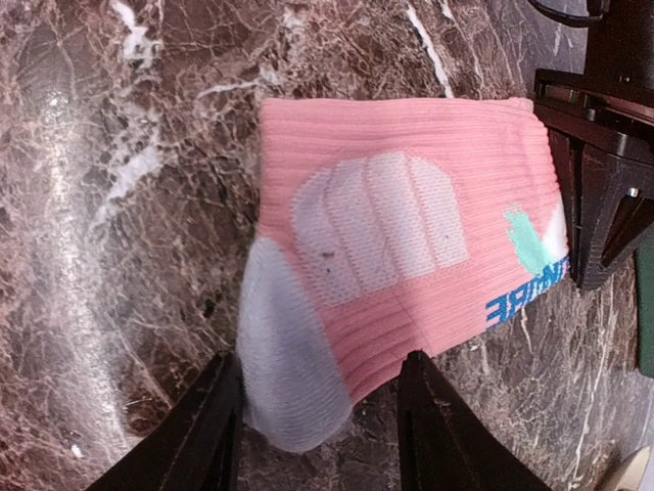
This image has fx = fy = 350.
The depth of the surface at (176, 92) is 9 cm.
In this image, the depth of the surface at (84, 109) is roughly 8 cm.
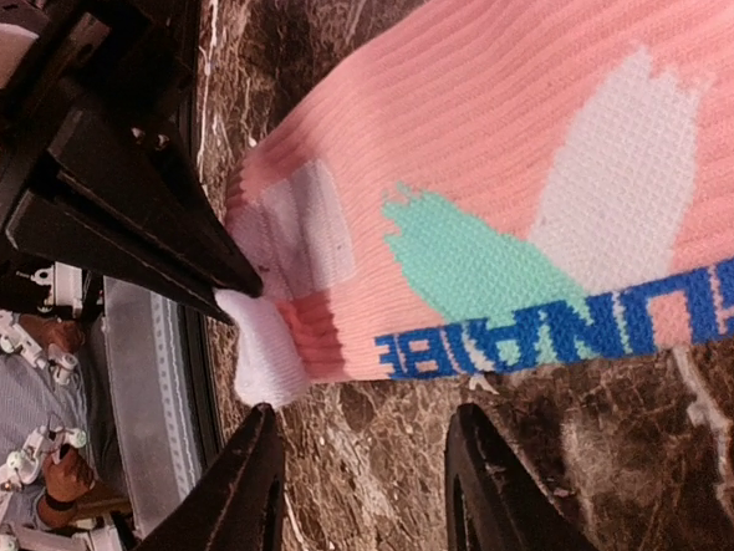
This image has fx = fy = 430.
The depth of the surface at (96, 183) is 10 cm.
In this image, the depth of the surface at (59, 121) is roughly 9 cm.
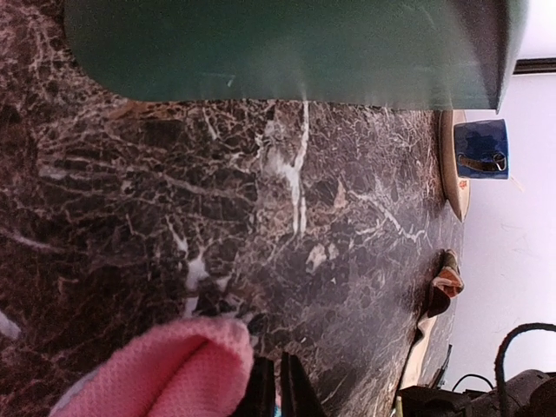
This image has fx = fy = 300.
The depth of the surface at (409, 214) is 25 cm.
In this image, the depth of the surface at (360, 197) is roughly 17 cm.
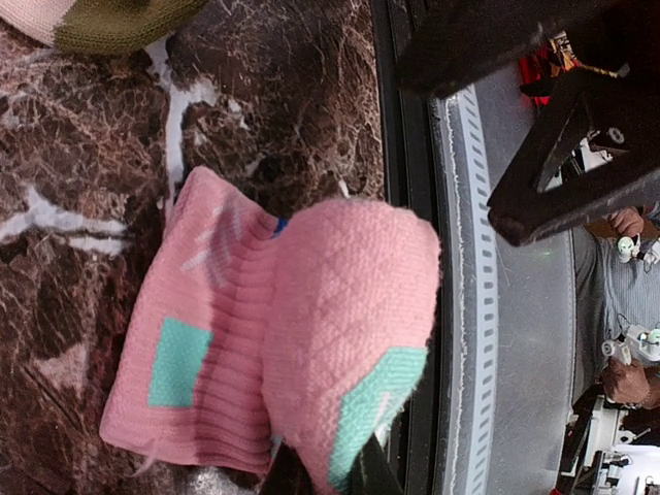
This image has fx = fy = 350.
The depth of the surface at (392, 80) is 18 cm.
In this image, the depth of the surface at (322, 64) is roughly 14 cm.
